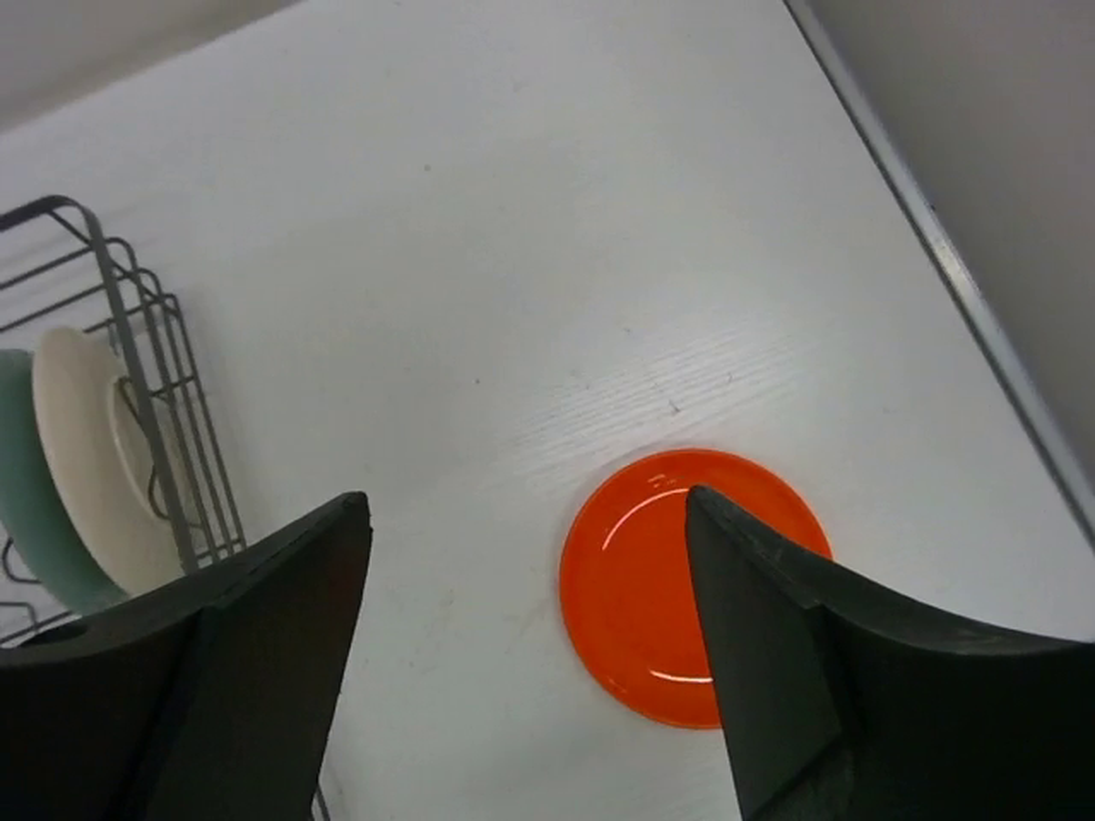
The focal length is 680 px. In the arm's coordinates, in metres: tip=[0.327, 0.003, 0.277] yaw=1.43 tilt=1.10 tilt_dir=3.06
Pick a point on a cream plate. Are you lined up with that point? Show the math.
Cream plate: pixel (93, 440)
Where the gripper would land if lowered vertically: (595, 542)
Gap right in the picture ~ -0.220 m
Gap up in the picture ~ 0.045 m
Picture right, in the arm's axes = (cos(yaw), sin(yaw)) = (cos(1.43), sin(1.43)) = (0.140, 0.990)
Picture up, in the arm's axes = (-sin(yaw), cos(yaw)) = (-0.990, 0.140)
Move = gap right * picture right + gap up * picture up = -0.220 * (0.140, 0.990) + 0.045 * (-0.990, 0.140) = (-0.075, -0.211) m
Goal = tip + move = (0.327, 0.003) + (-0.075, -0.211) = (0.252, -0.208) m
Distance to move = sqrt((-0.075)**2 + (-0.211)**2) = 0.224 m
Lined up (within 0.02 m)? 0.224 >= 0.02, so no
